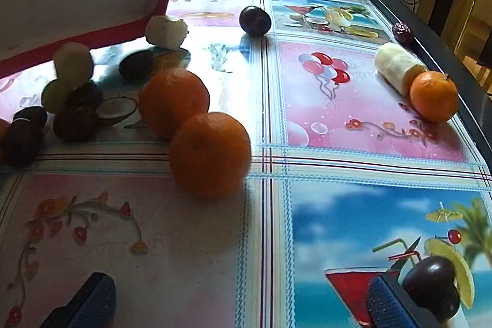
Which would a vertical shutter slit moving right-to-left across the frame expose first, the larger orange located at (210, 156) or the big orange located at (433, 96)?
Answer: The big orange.
On which side should I place a label so it sits over the big orange located at (433, 96), right or left?
Answer: Right.
